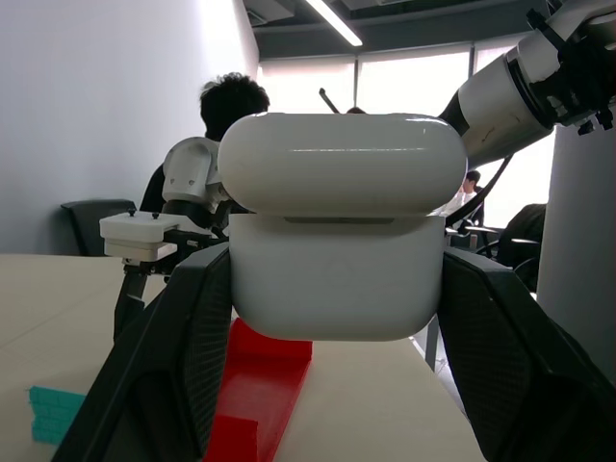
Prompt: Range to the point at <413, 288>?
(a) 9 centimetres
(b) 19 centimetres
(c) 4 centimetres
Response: (a)

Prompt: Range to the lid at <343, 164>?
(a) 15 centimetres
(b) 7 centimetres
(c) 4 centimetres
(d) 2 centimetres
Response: (b)

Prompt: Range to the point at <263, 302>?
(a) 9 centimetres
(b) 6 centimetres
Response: (a)

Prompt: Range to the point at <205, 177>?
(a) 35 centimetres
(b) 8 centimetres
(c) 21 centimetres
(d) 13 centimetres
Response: (a)

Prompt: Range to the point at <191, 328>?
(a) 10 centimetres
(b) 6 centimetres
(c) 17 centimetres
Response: (b)

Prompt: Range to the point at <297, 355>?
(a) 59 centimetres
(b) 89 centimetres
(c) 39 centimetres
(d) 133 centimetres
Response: (c)

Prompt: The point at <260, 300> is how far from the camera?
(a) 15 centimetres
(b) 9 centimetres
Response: (b)

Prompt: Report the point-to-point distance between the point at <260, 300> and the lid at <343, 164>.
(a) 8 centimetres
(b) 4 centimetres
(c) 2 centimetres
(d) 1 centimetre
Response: (b)

